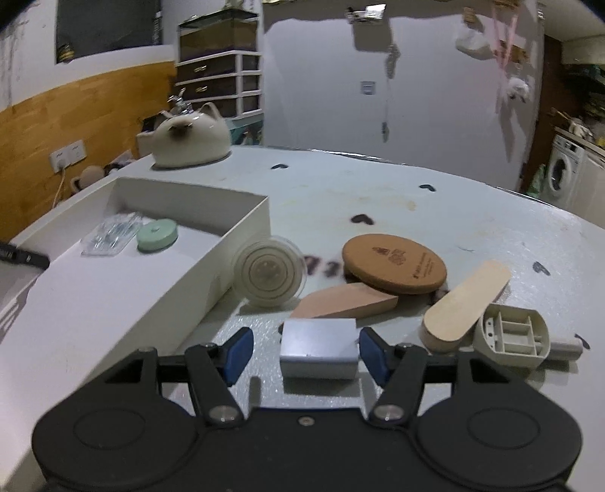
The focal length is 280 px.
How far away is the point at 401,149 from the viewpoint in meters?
1.00

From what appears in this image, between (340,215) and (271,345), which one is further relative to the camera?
(340,215)

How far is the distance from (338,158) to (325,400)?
464 mm

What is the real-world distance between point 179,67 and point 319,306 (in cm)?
123.6

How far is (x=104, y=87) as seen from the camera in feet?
2.61

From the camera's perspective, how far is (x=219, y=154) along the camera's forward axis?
0.51 m

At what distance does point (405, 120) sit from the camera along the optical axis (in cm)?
93.3

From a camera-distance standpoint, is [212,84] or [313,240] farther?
[212,84]

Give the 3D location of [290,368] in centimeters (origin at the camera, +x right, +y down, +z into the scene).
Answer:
(-0.9, 5.6, 14.4)

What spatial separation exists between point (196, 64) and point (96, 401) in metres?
1.23

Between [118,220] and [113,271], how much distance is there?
0.383 feet

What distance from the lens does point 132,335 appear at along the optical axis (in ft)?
0.43

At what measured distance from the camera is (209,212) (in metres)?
0.29

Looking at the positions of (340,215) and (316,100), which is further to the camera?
(316,100)

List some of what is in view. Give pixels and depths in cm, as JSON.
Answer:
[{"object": "grey block", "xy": [318, 354], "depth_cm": 13.5}, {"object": "table", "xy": [434, 211], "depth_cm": 34.5}]

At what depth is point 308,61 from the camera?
3.027 feet

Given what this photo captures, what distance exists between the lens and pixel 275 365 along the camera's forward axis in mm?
172

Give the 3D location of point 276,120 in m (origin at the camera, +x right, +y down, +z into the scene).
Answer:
(-0.141, -0.627, 1.126)
